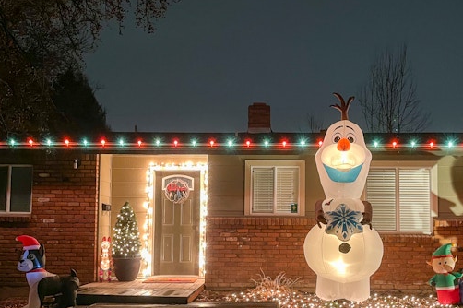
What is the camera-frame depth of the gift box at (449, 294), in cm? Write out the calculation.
Opposite edges: (436, 295), (460, 295)
Physical size parallel to the image plane ≈ 37.8 cm
Size in the image = 460 - 436 = 24 px
Focal length ≈ 540 px
Depth = focal length · physical size / size in the image = 540 · 37.8 / 24 = 850.5 cm
